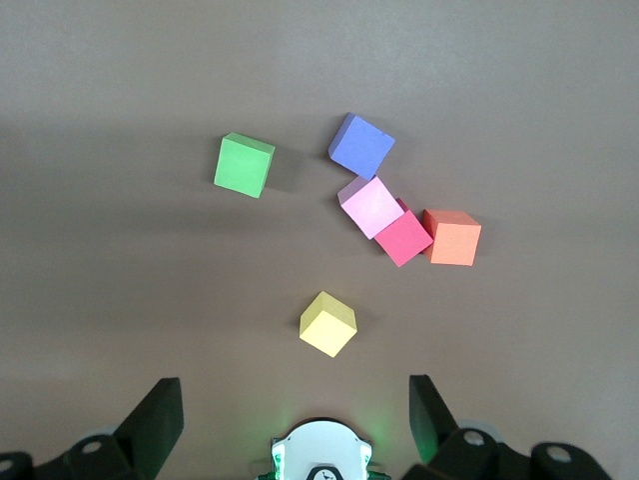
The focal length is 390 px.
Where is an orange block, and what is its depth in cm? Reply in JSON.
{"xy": [453, 229], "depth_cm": 51.5}
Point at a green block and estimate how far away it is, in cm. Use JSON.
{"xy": [245, 157], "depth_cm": 47.1}
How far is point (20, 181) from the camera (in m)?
0.532
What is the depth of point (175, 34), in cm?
47.1
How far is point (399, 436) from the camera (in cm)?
73.2
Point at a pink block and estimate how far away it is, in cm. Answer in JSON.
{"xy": [369, 204], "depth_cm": 49.8}
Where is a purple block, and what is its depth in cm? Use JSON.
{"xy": [360, 145], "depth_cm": 47.0}
